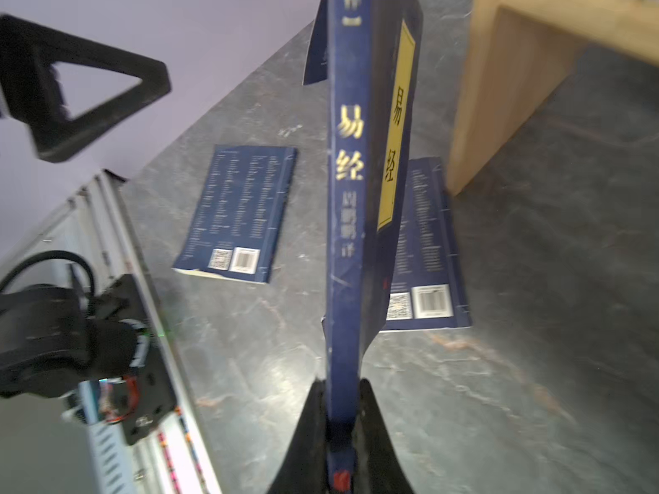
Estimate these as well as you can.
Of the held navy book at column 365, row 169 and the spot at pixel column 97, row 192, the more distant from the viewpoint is the spot at pixel column 97, row 192.
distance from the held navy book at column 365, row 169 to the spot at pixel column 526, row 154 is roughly 339mm
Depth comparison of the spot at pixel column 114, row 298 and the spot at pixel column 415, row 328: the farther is the spot at pixel column 114, row 298.
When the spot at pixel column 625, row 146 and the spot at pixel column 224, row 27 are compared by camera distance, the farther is the spot at pixel column 224, row 27.
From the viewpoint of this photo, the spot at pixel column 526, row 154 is 308mm away.
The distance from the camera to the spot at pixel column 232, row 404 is 324mm.
